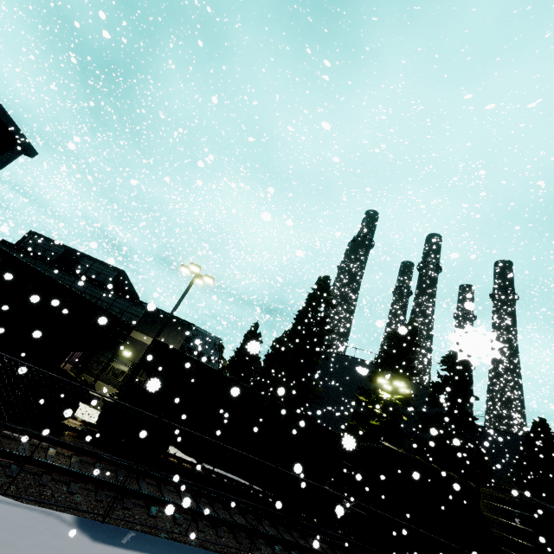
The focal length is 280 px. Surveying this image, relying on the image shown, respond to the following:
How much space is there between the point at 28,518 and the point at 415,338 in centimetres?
2567

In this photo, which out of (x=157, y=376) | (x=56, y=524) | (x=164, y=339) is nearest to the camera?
(x=56, y=524)

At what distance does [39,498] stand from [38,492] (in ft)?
0.63

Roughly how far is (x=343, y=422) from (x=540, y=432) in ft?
61.6

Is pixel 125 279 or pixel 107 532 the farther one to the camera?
pixel 125 279

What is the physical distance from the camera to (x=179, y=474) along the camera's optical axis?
1182 cm

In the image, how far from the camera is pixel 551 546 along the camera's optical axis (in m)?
11.1

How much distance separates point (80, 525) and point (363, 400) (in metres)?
20.1

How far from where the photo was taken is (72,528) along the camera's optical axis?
5633 millimetres

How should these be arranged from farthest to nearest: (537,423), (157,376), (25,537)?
(537,423)
(157,376)
(25,537)

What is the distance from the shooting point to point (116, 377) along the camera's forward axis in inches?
773

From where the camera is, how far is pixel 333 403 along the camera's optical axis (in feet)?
92.2

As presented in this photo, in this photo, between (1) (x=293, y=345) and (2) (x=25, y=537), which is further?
(1) (x=293, y=345)

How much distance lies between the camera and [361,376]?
94.6 ft

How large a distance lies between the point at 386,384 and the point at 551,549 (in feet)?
37.5

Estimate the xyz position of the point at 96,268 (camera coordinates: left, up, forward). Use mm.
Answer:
(17389, 792, 26688)

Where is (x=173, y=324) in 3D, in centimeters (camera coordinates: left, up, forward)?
(811, -370, 2172)

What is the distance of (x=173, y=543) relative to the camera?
723cm

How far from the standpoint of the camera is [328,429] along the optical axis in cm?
1507

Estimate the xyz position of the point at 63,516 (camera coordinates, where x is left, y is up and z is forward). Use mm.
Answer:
(4393, -4928, 5703)

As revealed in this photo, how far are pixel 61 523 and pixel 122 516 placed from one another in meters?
1.41

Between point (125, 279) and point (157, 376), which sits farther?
point (125, 279)

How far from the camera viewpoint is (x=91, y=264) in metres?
26.8
